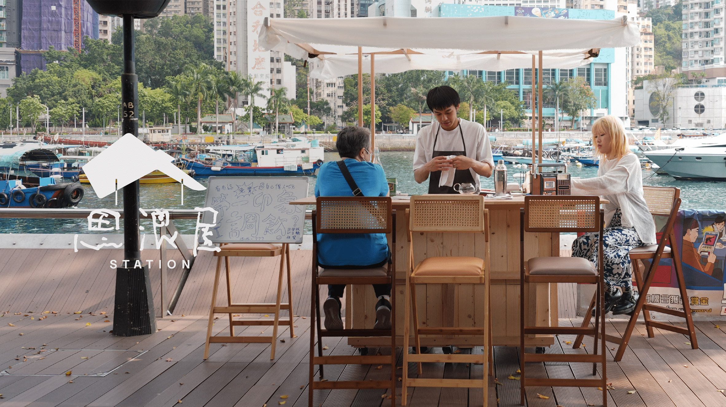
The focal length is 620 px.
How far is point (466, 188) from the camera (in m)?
3.20
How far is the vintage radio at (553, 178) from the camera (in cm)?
309.8
